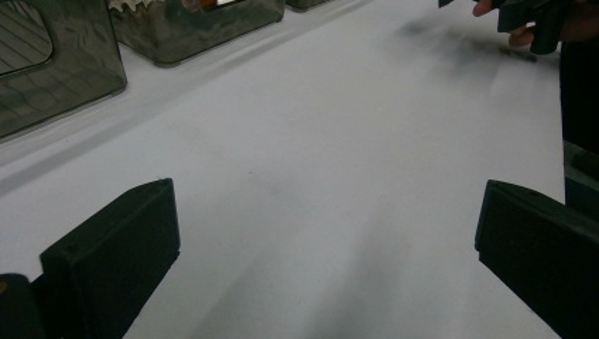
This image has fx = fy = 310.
> What's the camera's distance to pixel (449, 284), in inches? Format: JSON
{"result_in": 5.5}
> How much farther than pixel (85, 146) is pixel (154, 89) from the camera, in inches? Format: JSON
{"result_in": 1.6}
> Camera-to-pixel (260, 98) range, in inches? Format: JSON
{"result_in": 8.3}
> Camera-wise, pixel (437, 287) or pixel (34, 267), which is closer? Format: JSON
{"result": "pixel (34, 267)"}
> Is pixel (249, 221) at less than 9 inches from the camera? Format: JSON
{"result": true}
> Could you tell me how far apart pixel (85, 146) and pixel (437, 287) really are, in inches? Format: JSON
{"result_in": 7.4}
